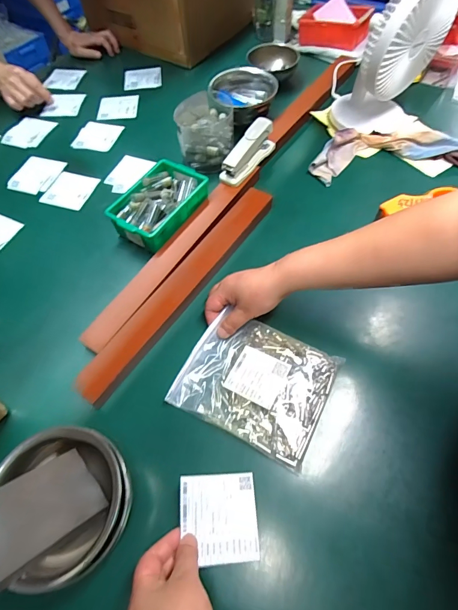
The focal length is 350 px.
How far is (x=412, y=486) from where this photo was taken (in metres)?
0.38

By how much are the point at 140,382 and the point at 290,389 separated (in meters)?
0.20

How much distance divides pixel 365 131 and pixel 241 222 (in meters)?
0.31

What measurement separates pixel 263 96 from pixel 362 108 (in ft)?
0.63

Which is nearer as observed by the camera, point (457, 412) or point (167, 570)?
point (167, 570)

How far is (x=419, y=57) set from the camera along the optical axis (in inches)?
22.09

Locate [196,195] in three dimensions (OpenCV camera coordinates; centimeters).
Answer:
(-5.1, -17.1, 54.6)

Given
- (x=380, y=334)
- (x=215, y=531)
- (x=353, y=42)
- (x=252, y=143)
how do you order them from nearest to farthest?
(x=215, y=531)
(x=380, y=334)
(x=252, y=143)
(x=353, y=42)

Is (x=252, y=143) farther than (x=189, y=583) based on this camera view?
Yes

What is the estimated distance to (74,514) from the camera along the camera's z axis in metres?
0.32

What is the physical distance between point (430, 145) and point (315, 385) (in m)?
0.49

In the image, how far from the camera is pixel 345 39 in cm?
77.9

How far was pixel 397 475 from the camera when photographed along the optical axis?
1.267 feet

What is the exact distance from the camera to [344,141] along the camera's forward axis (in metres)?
0.61

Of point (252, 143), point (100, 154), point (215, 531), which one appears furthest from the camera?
point (100, 154)

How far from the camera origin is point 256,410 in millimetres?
408

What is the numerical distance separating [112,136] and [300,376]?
60.6cm

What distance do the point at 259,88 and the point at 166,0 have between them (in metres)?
0.27

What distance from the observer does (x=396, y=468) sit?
39.0 centimetres

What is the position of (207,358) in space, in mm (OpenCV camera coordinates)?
(-28, 69, 447)

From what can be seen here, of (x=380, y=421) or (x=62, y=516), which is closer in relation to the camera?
(x=62, y=516)

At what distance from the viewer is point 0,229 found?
1.926 feet

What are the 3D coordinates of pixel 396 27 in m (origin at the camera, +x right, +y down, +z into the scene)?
(0.232, -0.384, 0.486)
